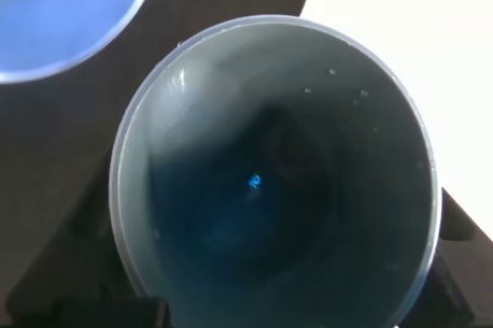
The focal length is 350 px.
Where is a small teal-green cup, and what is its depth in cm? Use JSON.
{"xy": [273, 162], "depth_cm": 14.1}
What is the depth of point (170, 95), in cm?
8.5
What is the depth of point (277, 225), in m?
0.14
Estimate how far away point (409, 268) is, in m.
0.08
